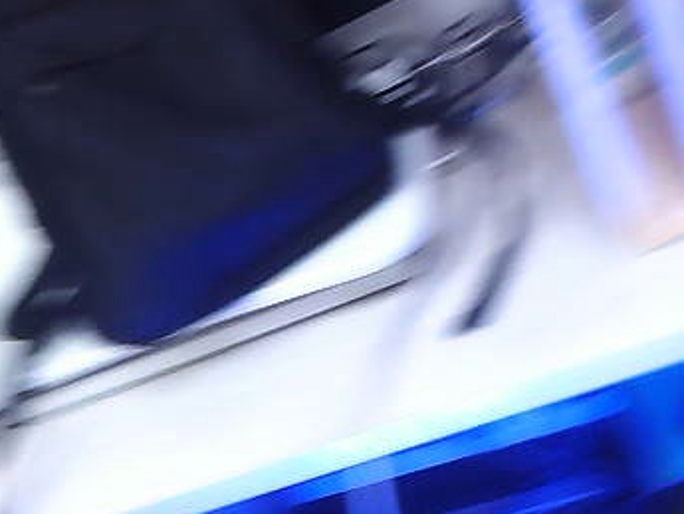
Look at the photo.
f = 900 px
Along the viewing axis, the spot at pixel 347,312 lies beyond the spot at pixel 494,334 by 11.0cm.
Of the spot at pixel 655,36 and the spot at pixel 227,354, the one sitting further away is the spot at pixel 227,354.
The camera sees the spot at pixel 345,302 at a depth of 77.8cm.
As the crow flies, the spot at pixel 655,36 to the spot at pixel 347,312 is 32.8cm.
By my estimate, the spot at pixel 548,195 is 77.4cm from the camera.
